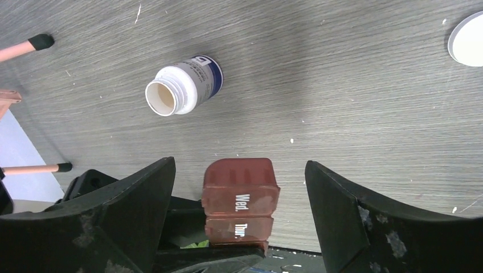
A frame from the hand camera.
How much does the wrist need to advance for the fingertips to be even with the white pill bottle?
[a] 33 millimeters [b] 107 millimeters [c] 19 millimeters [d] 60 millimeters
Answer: b
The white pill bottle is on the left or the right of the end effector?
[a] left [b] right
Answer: a
